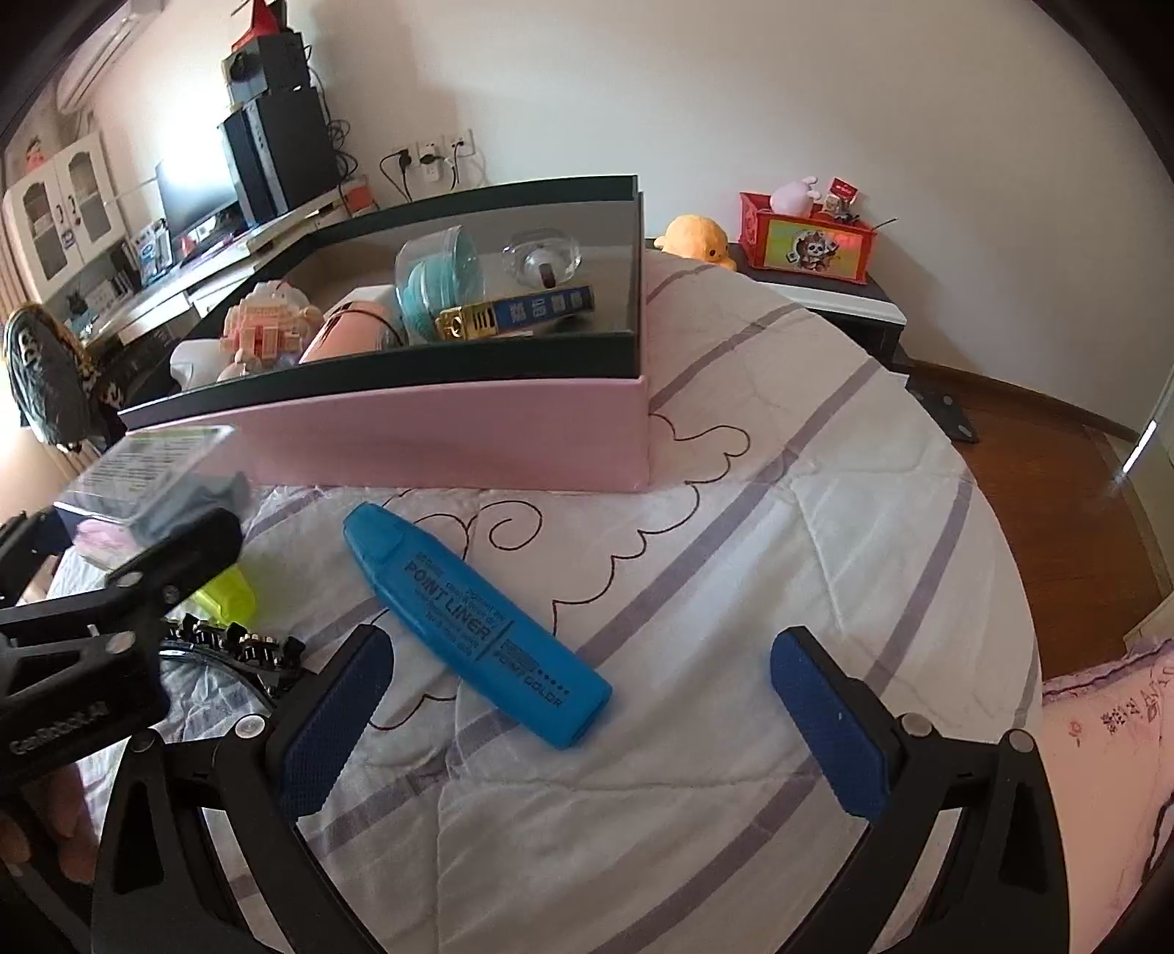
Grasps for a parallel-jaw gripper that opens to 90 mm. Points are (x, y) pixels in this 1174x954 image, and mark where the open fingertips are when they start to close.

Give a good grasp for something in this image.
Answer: [[395, 668], [506, 555]]

